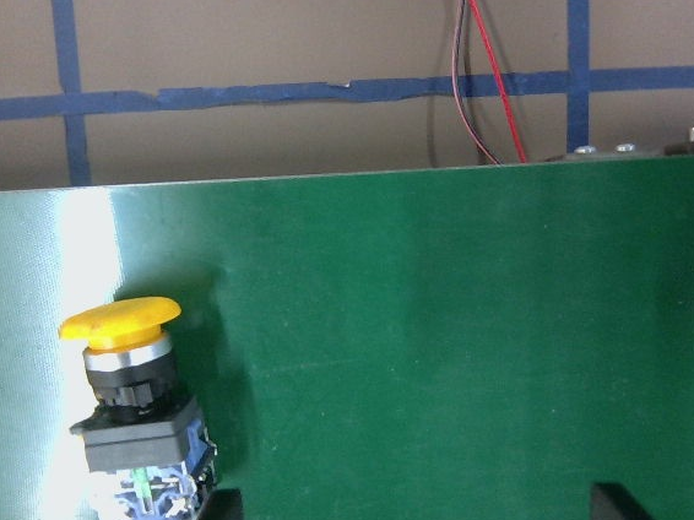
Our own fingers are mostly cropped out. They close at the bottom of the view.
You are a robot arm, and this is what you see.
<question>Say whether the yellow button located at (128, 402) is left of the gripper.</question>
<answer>Yes</answer>
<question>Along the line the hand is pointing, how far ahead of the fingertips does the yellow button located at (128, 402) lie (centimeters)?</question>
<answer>3.3 cm</answer>
